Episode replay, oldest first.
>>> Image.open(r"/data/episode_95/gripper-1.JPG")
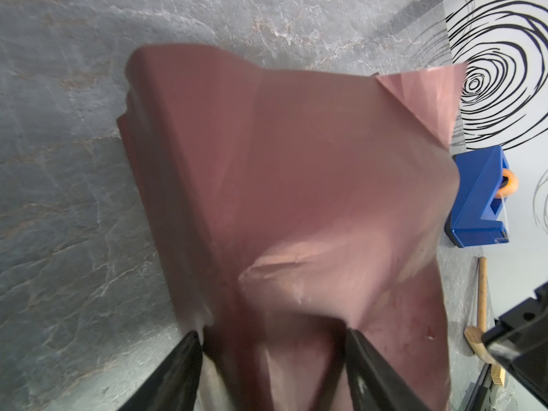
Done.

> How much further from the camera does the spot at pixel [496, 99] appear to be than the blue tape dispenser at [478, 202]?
13.8 cm
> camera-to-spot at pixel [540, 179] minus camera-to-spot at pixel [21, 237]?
37.3 cm
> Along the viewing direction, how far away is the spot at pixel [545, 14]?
43.7 cm
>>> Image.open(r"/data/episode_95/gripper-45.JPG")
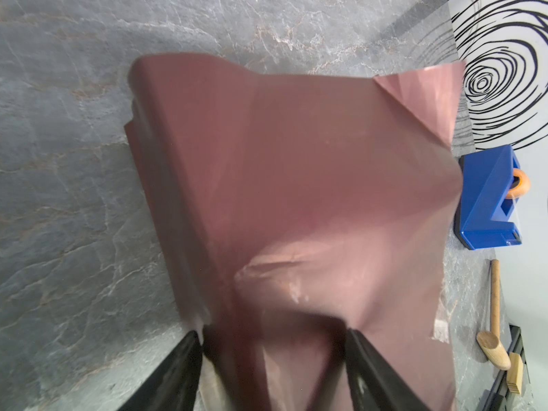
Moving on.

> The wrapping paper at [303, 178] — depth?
8.7 cm
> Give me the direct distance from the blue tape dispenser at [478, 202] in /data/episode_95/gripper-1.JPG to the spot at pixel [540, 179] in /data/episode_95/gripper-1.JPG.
24.5 cm
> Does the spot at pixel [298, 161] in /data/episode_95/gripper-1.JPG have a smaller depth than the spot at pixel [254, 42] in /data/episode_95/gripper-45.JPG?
Yes
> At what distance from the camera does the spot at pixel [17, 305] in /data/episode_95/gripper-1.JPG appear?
9.2 cm
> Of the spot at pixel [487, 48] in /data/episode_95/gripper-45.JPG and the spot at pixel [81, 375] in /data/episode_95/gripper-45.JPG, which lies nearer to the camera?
The spot at pixel [81, 375] in /data/episode_95/gripper-45.JPG
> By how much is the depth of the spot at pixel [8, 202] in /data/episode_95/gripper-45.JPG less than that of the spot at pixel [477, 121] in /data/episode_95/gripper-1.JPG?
43.4 cm
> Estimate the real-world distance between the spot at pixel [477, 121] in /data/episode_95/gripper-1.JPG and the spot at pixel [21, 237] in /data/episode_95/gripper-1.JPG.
74.6 cm
